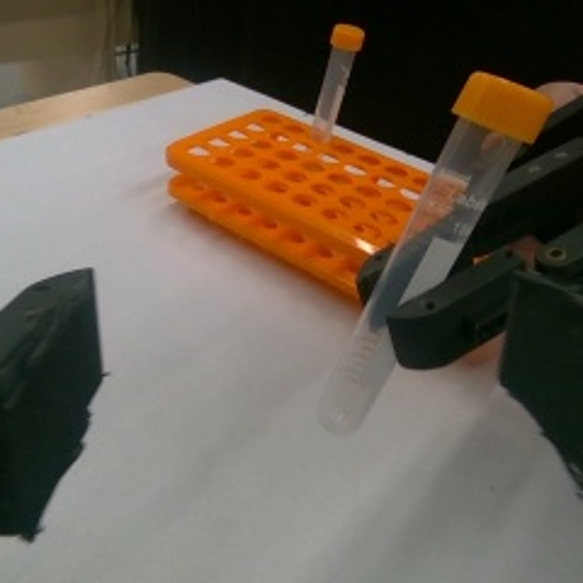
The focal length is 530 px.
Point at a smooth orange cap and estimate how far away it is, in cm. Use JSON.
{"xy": [504, 105], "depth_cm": 12.3}
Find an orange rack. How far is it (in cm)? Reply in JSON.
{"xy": [309, 197], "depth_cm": 33.9}
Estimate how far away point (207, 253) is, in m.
0.358
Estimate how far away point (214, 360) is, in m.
0.285
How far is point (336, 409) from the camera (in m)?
0.165
